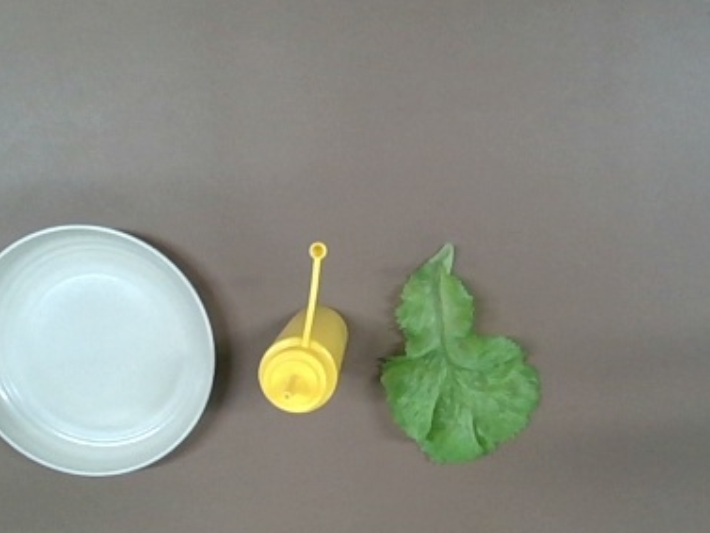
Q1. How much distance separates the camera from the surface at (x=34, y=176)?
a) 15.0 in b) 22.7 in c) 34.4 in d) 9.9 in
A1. b) 22.7 in

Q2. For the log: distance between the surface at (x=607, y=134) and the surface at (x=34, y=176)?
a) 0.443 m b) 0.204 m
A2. a) 0.443 m

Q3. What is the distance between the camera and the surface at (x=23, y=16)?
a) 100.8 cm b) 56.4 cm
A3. b) 56.4 cm

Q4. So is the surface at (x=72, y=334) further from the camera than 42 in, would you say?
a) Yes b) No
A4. b) No

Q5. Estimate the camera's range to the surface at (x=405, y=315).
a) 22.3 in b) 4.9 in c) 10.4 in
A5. a) 22.3 in

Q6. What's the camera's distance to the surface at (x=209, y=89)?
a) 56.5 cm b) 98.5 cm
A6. a) 56.5 cm

